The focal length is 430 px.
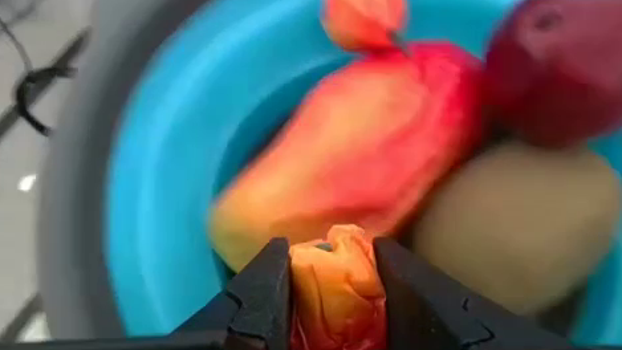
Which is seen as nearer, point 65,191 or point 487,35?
point 65,191

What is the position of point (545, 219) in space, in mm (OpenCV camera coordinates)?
(67, 13, 126)

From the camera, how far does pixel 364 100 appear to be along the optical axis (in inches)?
5.41

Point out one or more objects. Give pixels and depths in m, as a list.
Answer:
- brown-green kiwi (523,219): 0.126 m
- dark red ball (576,57): 0.111 m

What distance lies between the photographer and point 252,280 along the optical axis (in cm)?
8.0

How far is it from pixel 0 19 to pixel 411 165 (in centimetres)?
200.1

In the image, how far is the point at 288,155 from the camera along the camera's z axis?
136 millimetres

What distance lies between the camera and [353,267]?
8.9 centimetres

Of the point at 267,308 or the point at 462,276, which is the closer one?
the point at 267,308

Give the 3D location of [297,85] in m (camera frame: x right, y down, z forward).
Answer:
(-0.005, -0.035, 0.170)

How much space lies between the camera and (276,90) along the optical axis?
0.553ft

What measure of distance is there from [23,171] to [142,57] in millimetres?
1459

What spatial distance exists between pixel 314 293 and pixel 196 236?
0.064m

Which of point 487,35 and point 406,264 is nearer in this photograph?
point 406,264

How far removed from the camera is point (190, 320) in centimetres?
6.5

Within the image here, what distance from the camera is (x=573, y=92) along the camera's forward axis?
0.115m

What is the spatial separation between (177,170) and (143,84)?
1.15 inches

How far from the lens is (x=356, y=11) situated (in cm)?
14.6
